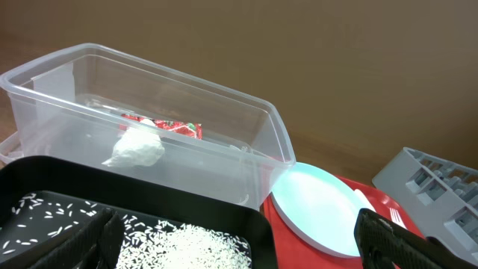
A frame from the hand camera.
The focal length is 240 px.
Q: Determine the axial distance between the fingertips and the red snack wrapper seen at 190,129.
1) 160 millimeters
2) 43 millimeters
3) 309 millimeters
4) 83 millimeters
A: 3) 309 millimeters
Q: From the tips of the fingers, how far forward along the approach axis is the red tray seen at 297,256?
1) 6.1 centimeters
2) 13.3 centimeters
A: 2) 13.3 centimeters
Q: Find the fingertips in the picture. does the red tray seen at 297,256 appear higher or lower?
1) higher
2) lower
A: 2) lower
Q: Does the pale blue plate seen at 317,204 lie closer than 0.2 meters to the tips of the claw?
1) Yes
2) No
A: 2) No
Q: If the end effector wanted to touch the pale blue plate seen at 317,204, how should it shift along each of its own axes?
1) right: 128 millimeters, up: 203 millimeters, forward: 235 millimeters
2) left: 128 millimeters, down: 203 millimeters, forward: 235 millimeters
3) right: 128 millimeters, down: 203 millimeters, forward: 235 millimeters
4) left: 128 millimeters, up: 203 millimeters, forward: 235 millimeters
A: 3) right: 128 millimeters, down: 203 millimeters, forward: 235 millimeters
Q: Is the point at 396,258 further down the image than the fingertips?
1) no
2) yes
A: 2) yes
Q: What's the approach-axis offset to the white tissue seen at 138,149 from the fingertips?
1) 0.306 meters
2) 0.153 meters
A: 2) 0.153 meters
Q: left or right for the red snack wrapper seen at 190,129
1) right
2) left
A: 2) left
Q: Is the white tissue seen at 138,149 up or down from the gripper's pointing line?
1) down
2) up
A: 1) down
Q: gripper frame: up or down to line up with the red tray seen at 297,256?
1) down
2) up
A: 1) down
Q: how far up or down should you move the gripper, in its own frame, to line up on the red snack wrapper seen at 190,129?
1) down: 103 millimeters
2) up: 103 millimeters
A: 1) down: 103 millimeters
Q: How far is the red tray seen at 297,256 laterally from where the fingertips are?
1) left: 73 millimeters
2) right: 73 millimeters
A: 2) right: 73 millimeters
